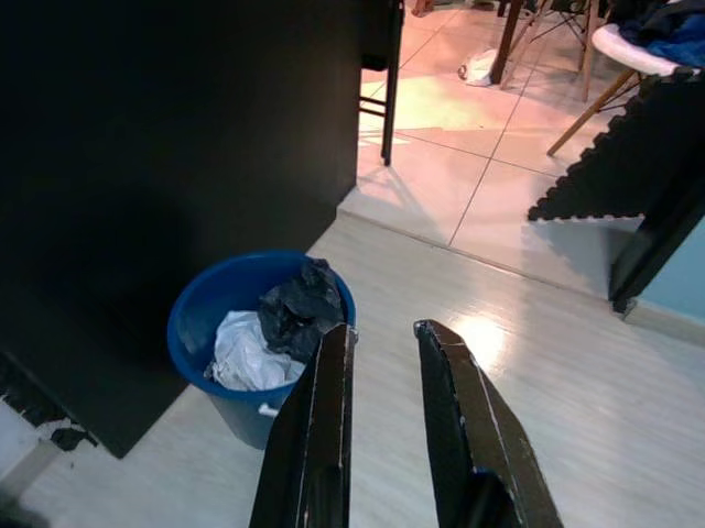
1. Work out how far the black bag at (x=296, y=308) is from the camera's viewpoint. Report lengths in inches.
31.7 inches
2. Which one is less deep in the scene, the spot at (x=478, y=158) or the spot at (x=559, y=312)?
The spot at (x=559, y=312)
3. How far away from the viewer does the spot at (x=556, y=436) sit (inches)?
35.2 inches
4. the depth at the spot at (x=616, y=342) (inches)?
41.4 inches
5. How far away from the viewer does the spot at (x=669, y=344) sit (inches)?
41.4 inches
